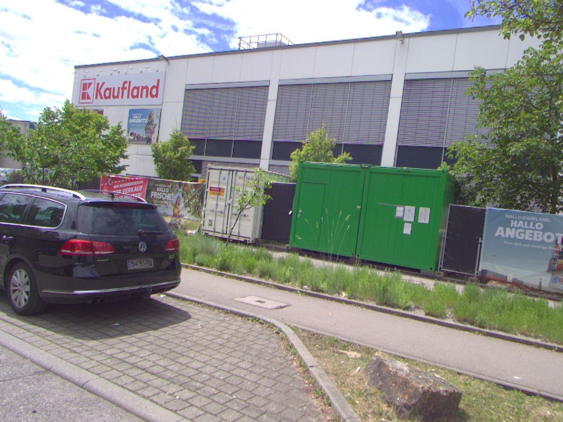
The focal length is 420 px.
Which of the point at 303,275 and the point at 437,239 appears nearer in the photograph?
the point at 303,275

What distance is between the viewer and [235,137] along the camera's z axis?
91.8 ft

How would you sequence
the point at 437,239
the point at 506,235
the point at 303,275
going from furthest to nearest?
the point at 437,239 → the point at 506,235 → the point at 303,275

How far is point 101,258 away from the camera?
4.92 metres

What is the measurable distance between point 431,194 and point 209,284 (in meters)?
7.10

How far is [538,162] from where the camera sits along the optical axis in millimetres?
10772

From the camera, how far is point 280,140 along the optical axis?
85.3ft

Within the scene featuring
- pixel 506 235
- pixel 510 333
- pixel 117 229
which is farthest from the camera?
pixel 506 235

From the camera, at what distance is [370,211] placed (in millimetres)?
12719

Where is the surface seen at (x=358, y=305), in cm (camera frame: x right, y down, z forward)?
(128, 151, 682)

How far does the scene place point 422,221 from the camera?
1182 centimetres

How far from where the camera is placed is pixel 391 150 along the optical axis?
21974 mm

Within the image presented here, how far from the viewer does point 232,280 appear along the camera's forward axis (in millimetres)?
8192

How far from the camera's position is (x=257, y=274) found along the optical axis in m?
8.58

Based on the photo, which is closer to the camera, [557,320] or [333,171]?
[557,320]

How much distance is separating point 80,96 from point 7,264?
36.4 metres

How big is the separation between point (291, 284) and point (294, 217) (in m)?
6.24

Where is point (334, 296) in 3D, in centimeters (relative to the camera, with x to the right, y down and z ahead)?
(92, 143, 726)

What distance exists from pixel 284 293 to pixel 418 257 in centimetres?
585

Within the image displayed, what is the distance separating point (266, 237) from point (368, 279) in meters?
7.76

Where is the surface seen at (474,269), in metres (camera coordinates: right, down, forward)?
(5.25, 1.53, 11.01)

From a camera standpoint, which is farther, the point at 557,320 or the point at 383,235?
the point at 383,235

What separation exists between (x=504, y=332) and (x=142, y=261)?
200 inches
